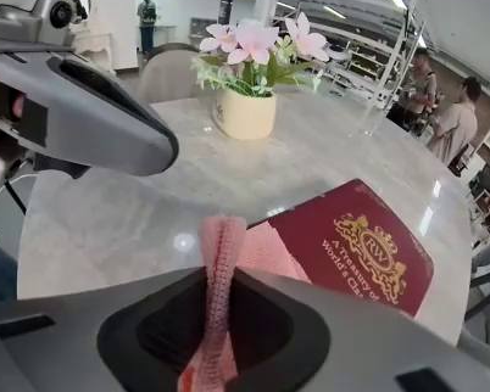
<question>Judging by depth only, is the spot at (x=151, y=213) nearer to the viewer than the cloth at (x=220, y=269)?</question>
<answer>No</answer>
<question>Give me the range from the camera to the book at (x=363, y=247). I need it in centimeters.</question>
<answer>About 16.6 centimeters.</answer>
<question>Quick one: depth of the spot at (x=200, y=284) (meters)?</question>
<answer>Close to 0.088 meters.</answer>
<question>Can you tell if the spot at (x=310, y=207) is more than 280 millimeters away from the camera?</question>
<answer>No</answer>
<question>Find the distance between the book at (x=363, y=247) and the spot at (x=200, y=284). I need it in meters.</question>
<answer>roughly 0.158 meters</answer>
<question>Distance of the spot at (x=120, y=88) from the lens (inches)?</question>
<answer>It's roughly 3.4 inches from the lens.</answer>
